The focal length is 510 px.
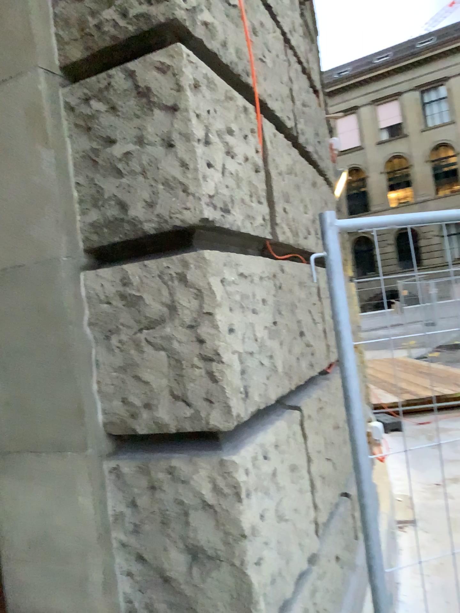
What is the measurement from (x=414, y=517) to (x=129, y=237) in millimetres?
3493

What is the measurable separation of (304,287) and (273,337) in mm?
489

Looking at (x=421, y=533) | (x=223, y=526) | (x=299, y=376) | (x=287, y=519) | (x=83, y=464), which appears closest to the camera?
(x=223, y=526)

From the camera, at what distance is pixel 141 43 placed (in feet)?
4.35

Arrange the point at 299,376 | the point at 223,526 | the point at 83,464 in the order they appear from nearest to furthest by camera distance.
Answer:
the point at 223,526
the point at 83,464
the point at 299,376

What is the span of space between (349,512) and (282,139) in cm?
161

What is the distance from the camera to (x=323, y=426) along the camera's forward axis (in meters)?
2.01

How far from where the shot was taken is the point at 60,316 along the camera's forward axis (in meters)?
1.35

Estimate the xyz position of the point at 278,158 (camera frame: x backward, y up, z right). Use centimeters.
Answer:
(-194, 54, 19)

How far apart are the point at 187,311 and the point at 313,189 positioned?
5.04ft

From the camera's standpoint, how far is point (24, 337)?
1.40 meters

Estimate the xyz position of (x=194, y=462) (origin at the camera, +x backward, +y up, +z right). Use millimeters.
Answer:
(-1253, -400, -86)

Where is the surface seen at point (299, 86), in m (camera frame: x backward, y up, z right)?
(-2.54, 1.07, 0.35)

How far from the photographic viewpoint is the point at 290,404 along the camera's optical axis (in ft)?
5.51

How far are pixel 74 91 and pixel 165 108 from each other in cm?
31

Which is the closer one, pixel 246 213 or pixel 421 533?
pixel 246 213

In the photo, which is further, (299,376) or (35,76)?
(299,376)

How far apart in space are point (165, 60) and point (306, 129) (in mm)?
1386

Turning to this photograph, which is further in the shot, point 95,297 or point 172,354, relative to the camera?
point 95,297

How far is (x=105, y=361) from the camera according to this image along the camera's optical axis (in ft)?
4.43

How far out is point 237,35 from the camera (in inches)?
65.4

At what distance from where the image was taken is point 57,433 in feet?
4.46

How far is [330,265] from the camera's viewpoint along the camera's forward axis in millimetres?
1316
